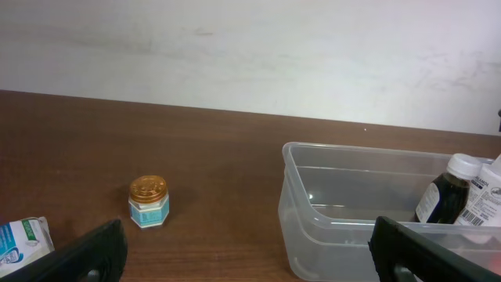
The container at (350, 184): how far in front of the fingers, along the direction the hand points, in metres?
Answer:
0.218 metres
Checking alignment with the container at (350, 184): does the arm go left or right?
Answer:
right
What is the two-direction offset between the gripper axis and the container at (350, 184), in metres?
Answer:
0.137 metres to the right; 0.135 metres down
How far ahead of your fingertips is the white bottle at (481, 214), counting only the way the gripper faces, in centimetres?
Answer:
18.1 centimetres
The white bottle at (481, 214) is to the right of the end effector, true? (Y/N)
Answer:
Y
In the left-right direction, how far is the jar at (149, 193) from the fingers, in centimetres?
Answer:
11.1 centimetres to the left
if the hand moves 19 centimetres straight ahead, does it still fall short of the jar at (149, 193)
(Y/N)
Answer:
N
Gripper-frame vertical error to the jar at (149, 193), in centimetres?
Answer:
10.0 centimetres down
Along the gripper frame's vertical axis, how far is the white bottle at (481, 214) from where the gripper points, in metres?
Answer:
0.155 metres down
